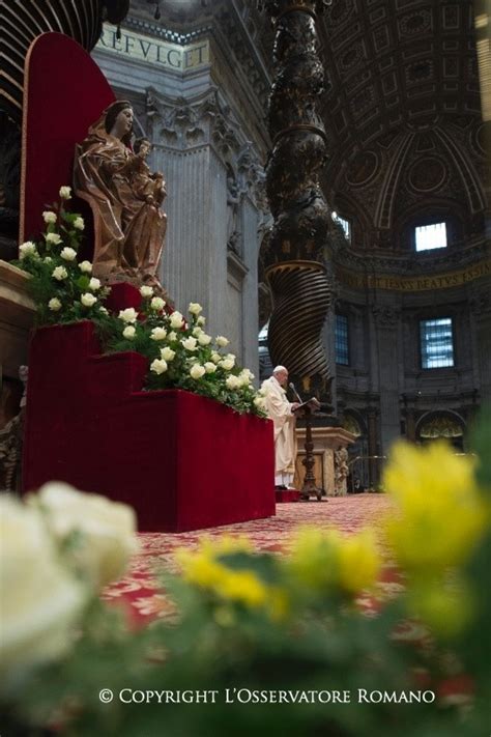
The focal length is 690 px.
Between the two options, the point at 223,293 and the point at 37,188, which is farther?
the point at 223,293

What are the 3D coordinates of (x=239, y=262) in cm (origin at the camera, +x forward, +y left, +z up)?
(1321, 11, 203)

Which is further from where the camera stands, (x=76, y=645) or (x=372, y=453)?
(x=372, y=453)

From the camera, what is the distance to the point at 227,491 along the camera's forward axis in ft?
12.3

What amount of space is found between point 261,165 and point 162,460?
41.9 ft

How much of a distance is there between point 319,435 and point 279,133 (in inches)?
171

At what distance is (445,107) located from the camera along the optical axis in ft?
78.7

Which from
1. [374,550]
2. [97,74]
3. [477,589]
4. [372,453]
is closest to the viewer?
[477,589]

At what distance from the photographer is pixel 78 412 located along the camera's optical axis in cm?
342

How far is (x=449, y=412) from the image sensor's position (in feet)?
80.5

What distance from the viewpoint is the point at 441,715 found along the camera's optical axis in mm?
376

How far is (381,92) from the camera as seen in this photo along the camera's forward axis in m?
23.1

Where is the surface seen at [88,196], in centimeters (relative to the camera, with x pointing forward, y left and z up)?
(435, 99, 109)

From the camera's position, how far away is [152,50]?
11.9m

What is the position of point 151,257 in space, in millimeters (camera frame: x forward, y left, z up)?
(4598, 627, 741)

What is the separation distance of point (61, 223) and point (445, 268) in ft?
75.4

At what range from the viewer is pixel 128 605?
3.74 ft

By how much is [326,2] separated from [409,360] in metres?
18.4

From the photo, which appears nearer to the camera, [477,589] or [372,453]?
[477,589]

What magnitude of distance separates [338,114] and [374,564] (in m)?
23.9

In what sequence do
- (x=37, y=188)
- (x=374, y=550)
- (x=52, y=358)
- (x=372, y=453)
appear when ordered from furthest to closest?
(x=372, y=453) → (x=37, y=188) → (x=52, y=358) → (x=374, y=550)

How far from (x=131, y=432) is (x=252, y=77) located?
12.5 m

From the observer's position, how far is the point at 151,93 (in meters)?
11.5
